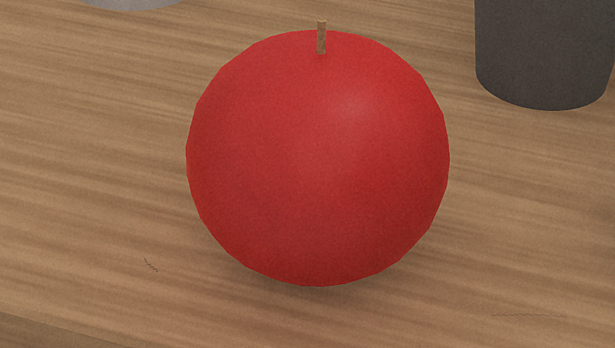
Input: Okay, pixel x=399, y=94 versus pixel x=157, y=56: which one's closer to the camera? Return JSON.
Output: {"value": "pixel x=399, y=94"}
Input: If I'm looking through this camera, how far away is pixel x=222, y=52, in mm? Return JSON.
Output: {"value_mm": 478}
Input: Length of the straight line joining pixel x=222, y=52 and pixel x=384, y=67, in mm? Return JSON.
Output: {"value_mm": 150}
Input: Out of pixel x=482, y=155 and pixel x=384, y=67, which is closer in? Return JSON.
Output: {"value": "pixel x=384, y=67"}
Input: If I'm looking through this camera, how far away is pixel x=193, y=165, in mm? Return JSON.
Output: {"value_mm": 344}
